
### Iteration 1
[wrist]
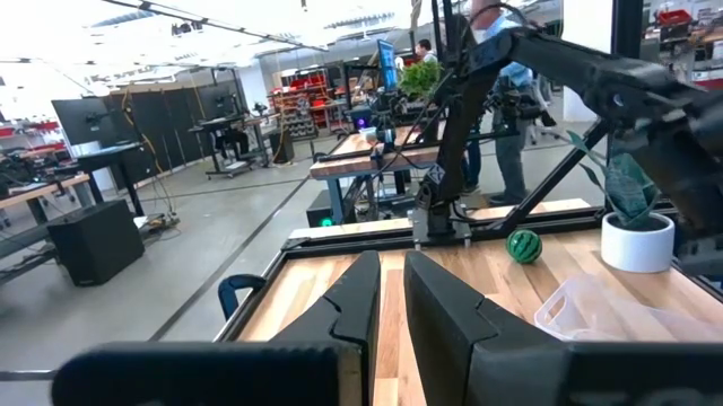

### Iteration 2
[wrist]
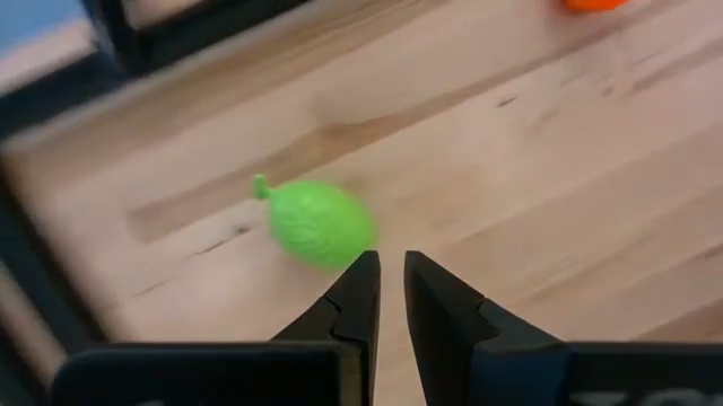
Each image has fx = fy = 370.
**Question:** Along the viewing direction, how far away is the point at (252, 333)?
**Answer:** Roughly 27.5 cm.

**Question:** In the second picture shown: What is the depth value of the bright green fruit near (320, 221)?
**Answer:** Maybe 24.8 cm.

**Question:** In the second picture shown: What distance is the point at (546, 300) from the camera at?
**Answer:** Looks like 28.8 cm.

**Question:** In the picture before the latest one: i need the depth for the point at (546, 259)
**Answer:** The depth is 67.5 cm.

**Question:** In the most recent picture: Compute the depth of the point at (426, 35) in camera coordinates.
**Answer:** Somewhere near 24.7 cm.

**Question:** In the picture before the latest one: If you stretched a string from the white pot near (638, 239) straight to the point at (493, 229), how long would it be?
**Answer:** Straight line: 26.0 cm.

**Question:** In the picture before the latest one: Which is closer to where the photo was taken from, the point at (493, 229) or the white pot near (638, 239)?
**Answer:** The nearer one is the white pot near (638, 239).

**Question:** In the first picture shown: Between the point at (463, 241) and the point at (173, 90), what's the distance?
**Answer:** approx 528.9 cm

